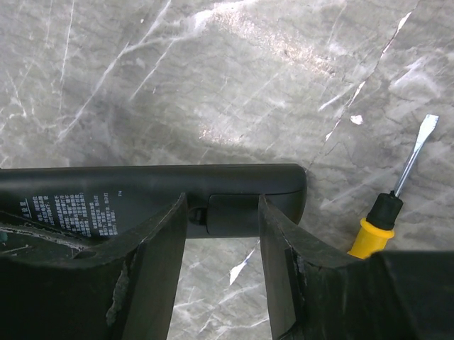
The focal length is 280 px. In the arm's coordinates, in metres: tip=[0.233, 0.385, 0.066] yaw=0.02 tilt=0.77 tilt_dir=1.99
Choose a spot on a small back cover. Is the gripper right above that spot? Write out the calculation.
Small back cover: pixel (230, 212)
Spot straight below the gripper: (226, 200)
Gap right in the picture ≈ 0.002 m
Gap up in the picture ≈ -0.008 m
Picture right, in the arm's axes = (cos(yaw), sin(yaw)) = (cos(0.02), sin(0.02)) = (1.000, 0.020)
Picture up, in the arm's axes = (-sin(yaw), cos(yaw)) = (-0.020, 1.000)
Move = gap right × picture right + gap up × picture up = 0.002 × (1.000, 0.020) + (-0.008) × (-0.020, 1.000) = (0.002, -0.008) m
Goal = tip + move = (0.233, 0.385) + (0.002, -0.008) = (0.235, 0.377) m
Distance to move = √(0.002² + (-0.008)²) = 0.008 m
Lined up (within 0.02 m)? 0.008 < 0.02, so yes
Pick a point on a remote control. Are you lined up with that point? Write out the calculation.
Remote control: pixel (141, 188)
Spot straight below the gripper: (226, 200)
Gap right in the picture ≈ -0.040 m
Gap up in the picture ≈ 0.008 m
Picture right, in the arm's axes = (cos(yaw), sin(yaw)) = (cos(0.02), sin(0.02)) = (1.000, 0.020)
Picture up, in the arm's axes = (-sin(yaw), cos(yaw)) = (-0.020, 1.000)
Move = gap right × picture right + gap up × picture up = -0.040 × (1.000, 0.020) + 0.008 × (-0.020, 1.000) = (-0.040, 0.007) m
Goal = tip + move = (0.233, 0.385) + (-0.040, 0.007) = (0.193, 0.392) m
Distance to move = √((-0.040)² + 0.007²) = 0.041 m
Lined up (within 0.02 m)? 0.041 ≥ 0.02, so no
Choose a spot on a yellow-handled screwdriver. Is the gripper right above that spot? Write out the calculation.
Yellow-handled screwdriver: pixel (383, 220)
Spot straight below the gripper: (226, 200)
Gap right in the picture ≈ 0.083 m
Gap up in the picture ≈ -0.013 m
Picture right, in the arm's axes = (cos(yaw), sin(yaw)) = (cos(0.02), sin(0.02)) = (1.000, 0.020)
Picture up, in the arm's axes = (-sin(yaw), cos(yaw)) = (-0.020, 1.000)
Move = gap right × picture right + gap up × picture up = 0.083 × (1.000, 0.020) + (-0.013) × (-0.020, 1.000) = (0.083, -0.011) m
Goal = tip + move = (0.233, 0.385) + (0.083, -0.011) = (0.316, 0.374) m
Distance to move = √(0.083² + (-0.011)²) = 0.084 m
Lined up (within 0.02 m)? 0.084 ≥ 0.02, so no
